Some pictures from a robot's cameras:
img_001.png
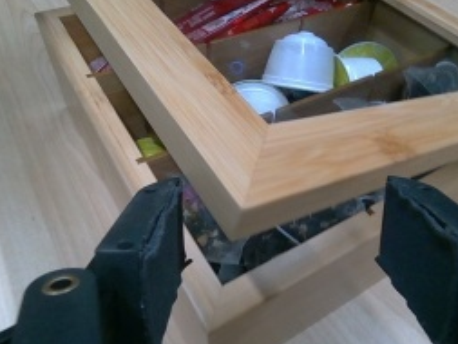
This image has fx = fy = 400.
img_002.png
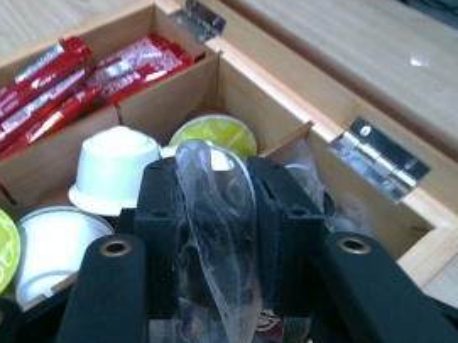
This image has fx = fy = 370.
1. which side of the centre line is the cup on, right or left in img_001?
Right
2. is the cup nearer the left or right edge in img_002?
Left
